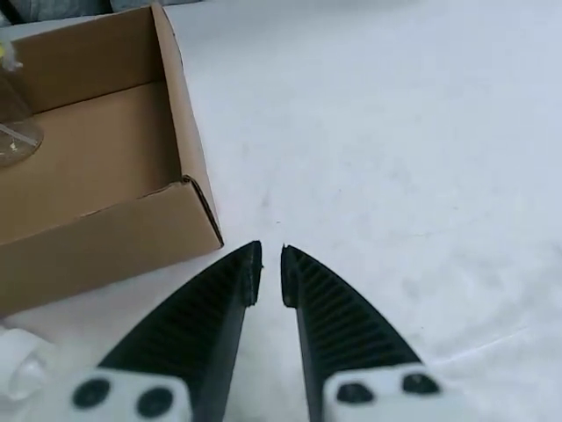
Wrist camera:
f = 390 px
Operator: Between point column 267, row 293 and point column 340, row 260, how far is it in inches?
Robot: around 1.6 inches
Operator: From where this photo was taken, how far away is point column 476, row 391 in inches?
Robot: around 6.4 inches
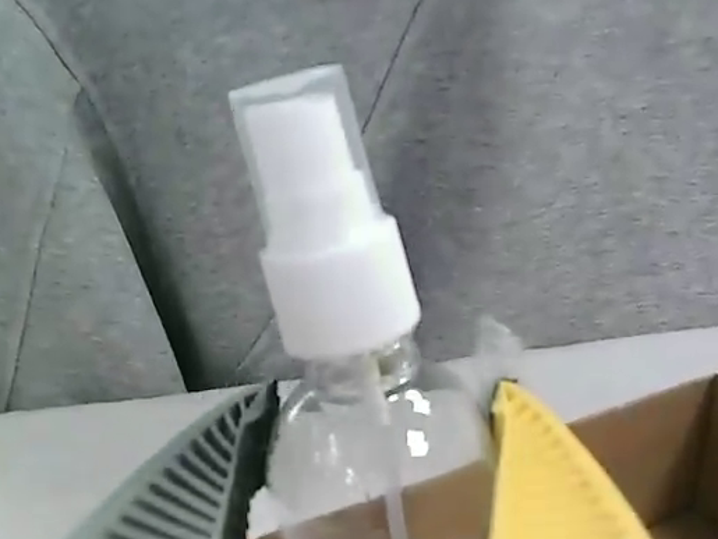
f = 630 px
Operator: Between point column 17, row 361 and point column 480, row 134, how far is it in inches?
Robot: around 9.6 inches
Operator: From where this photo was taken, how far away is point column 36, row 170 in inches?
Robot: around 10.7 inches
